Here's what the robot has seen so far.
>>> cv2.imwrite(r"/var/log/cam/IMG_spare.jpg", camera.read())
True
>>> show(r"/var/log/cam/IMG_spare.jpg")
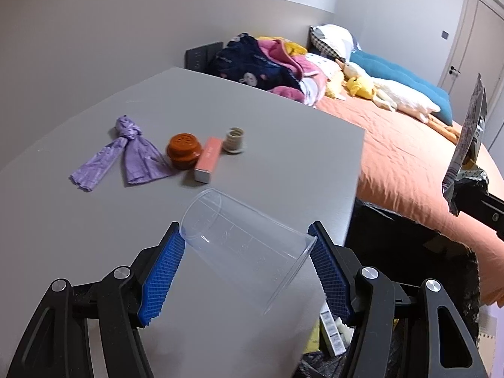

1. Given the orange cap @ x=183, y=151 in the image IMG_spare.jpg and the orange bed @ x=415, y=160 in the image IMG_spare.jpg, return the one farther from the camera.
the orange bed
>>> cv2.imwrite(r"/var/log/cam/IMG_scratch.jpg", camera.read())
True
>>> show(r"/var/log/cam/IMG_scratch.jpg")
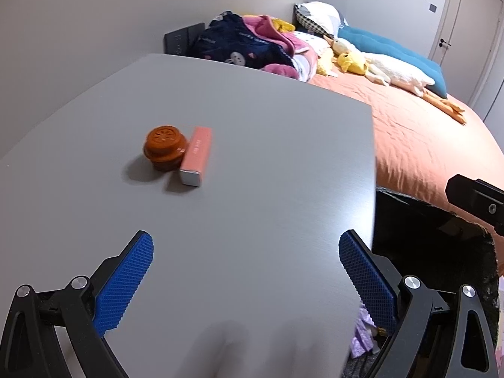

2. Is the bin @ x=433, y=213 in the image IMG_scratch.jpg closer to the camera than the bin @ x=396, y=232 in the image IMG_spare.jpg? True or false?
true
